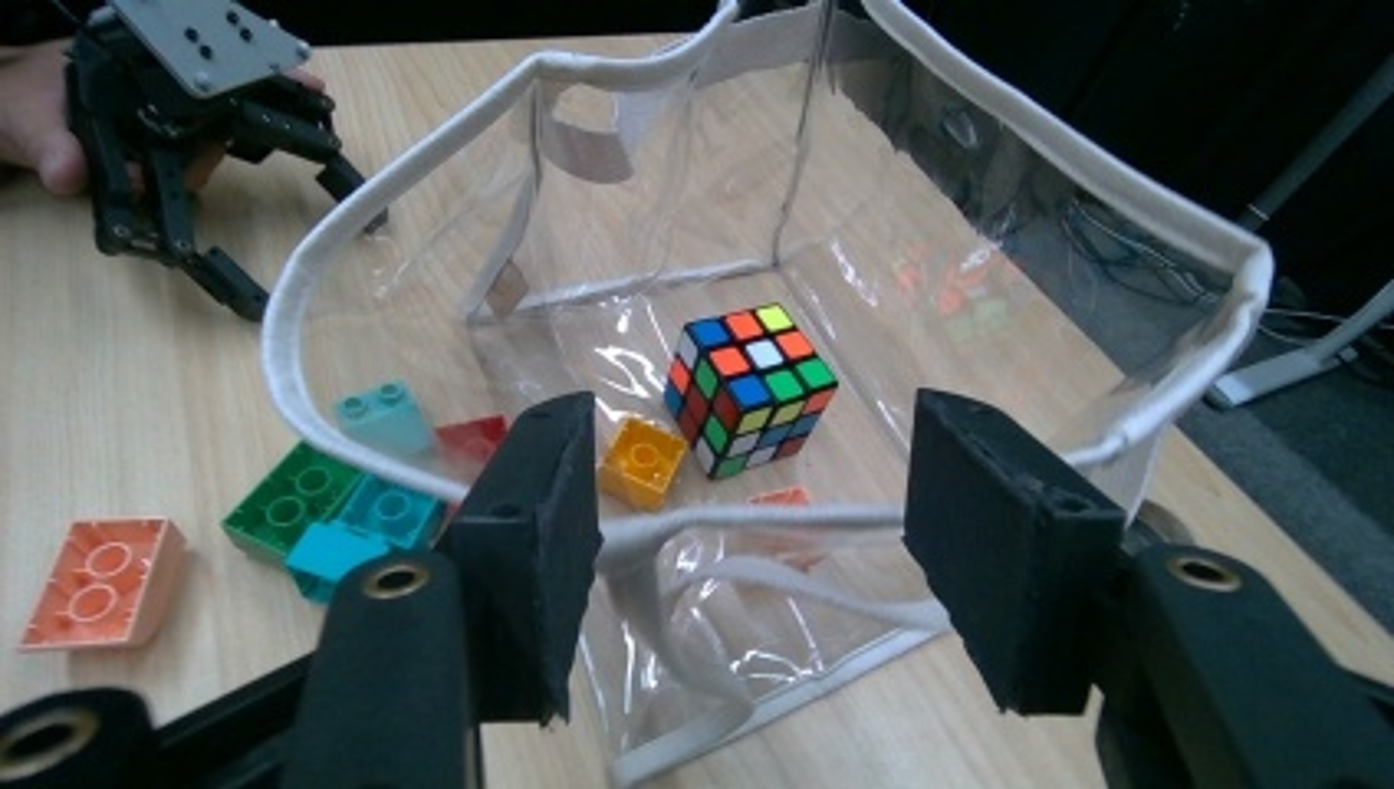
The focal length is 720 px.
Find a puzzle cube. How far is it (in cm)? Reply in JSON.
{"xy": [754, 389], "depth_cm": 31.8}
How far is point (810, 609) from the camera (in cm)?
32.0
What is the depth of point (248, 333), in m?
0.352
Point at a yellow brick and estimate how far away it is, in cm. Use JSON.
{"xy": [642, 461], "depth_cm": 33.5}
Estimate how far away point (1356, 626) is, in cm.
37.9
